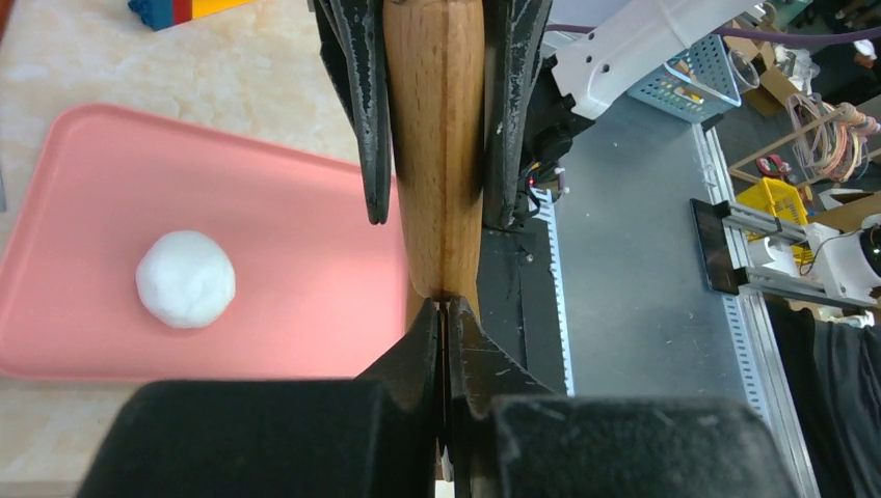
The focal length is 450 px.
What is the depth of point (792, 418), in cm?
69.4
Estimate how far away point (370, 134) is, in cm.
10.8
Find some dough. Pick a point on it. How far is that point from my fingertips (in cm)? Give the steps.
Where the fingertips would meet: pixel (447, 307), depth ~ 14.9 cm
Dough: pixel (185, 275), depth ~ 33.1 cm
Ahead = object depth - fingertip depth = 33.1 - 14.9 = 18.2 cm
Right of the fingertips ~ -19.5 cm
Down from the fingertips ~ 0.0 cm
Straight-line distance = sqrt(ahead**2 + right**2 + down**2) = sqrt(18.2**2 + (-19.5)**2 + 0.0**2) = 26.7 cm
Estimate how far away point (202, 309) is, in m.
0.33
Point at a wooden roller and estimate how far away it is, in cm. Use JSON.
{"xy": [432, 28], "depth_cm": 10.1}
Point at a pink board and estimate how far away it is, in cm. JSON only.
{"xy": [141, 175], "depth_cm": 37.0}
